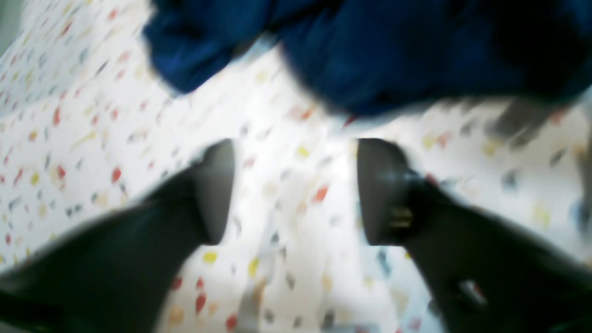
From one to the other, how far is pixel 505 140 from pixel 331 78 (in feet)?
0.367

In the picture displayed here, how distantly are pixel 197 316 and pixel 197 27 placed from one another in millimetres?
219

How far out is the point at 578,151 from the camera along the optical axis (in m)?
0.136

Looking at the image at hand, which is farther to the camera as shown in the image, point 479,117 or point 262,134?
point 262,134

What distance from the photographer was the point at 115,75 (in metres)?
0.245

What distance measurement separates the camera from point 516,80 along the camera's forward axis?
14.7 cm

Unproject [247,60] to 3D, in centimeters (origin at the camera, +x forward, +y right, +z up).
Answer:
(20.8, -4.4, 9.0)

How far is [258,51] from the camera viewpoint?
0.207m

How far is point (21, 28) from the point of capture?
31.2cm

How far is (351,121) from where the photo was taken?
0.175 metres

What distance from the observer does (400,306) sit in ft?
0.475

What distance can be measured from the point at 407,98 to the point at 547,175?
88mm

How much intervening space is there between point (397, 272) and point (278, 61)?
6.77 inches

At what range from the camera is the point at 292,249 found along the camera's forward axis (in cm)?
16.8

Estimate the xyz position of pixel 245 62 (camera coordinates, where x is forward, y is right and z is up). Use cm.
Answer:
(20.8, -4.6, 8.9)

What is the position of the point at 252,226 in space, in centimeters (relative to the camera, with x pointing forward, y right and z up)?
(17.7, -3.4, -4.1)

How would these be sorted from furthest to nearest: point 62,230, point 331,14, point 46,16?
point 46,16, point 62,230, point 331,14

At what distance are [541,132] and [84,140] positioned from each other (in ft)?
1.174

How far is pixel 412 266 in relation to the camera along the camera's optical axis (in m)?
0.148

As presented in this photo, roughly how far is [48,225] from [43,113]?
0.126 metres

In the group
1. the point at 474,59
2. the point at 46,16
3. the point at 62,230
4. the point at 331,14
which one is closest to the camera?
the point at 474,59

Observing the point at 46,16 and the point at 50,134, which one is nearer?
the point at 50,134

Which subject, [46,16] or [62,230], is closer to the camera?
[62,230]
